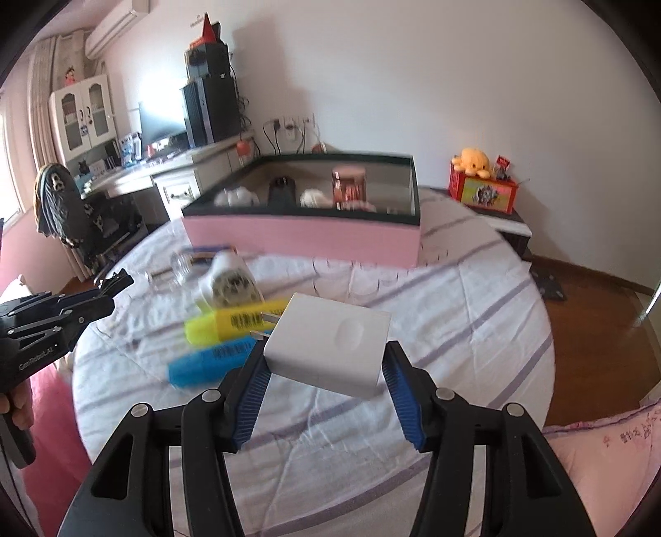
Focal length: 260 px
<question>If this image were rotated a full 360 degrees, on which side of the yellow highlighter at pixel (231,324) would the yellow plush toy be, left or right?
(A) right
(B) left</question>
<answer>(A)</answer>
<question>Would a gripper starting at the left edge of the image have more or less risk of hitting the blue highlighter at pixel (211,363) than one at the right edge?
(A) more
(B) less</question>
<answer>(A)</answer>
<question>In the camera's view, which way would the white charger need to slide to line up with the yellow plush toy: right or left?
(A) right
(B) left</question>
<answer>(A)</answer>
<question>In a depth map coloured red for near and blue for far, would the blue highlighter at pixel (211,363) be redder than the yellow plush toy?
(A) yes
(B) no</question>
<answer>(A)</answer>
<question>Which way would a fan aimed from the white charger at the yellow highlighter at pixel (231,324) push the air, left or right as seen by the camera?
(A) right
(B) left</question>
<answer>(B)</answer>
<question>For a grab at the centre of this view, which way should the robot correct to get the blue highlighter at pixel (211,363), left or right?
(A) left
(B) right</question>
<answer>(A)</answer>
